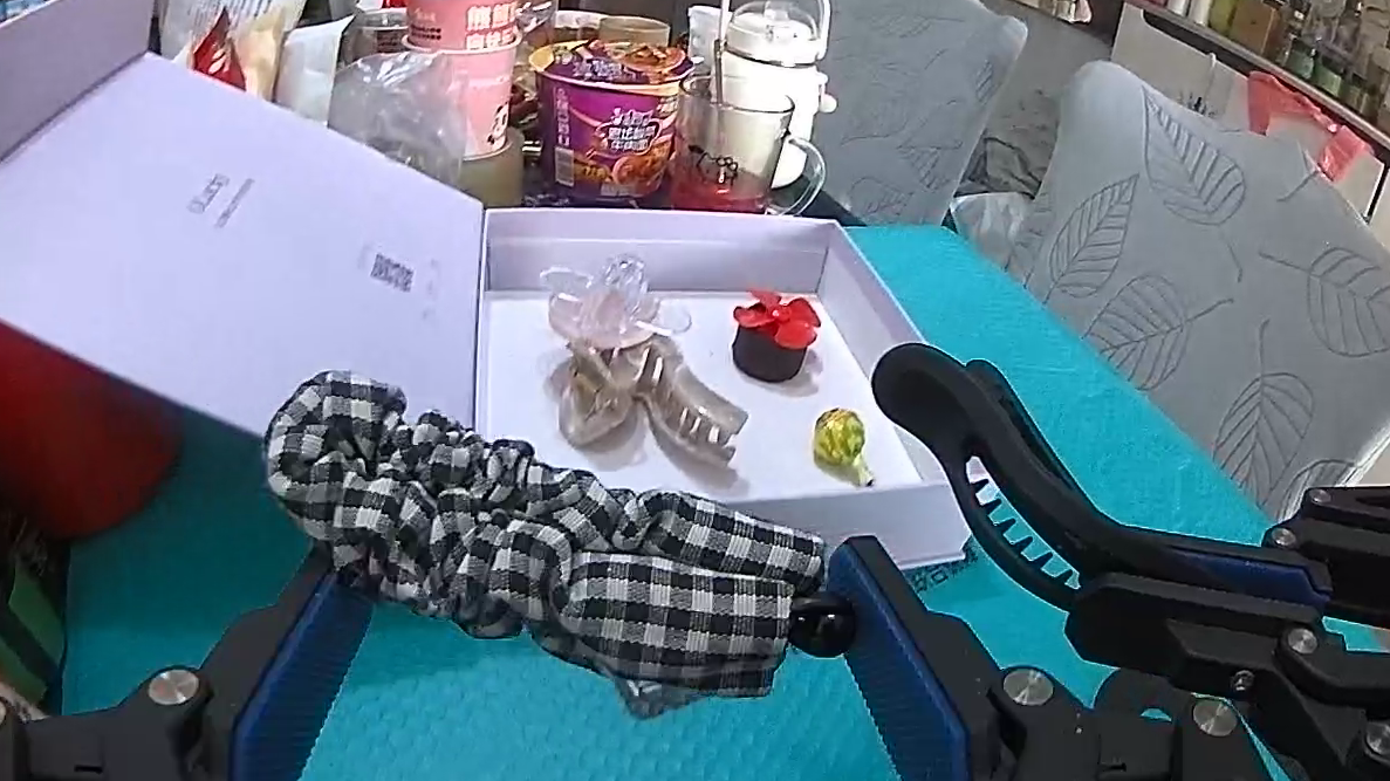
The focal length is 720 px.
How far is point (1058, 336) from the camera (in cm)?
43.6
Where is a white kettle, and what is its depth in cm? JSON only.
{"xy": [774, 42], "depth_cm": 53.3}
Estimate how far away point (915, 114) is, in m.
0.758
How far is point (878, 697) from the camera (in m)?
0.087
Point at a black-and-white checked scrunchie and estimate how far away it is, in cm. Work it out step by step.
Position in the image: (436, 518)
Opposite edges: (498, 636), (558, 468)
Size in the image = √((558 - 498)² + (636 - 468)²) = 178 px
Physical size ≈ 2.7 cm
Depth = focal length × physical size / size in the image = 720 × 2.7 / 178 = 10.9 cm
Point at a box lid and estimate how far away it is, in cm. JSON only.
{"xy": [202, 244], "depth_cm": 24.4}
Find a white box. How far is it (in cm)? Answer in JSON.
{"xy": [84, 190], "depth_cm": 22.4}
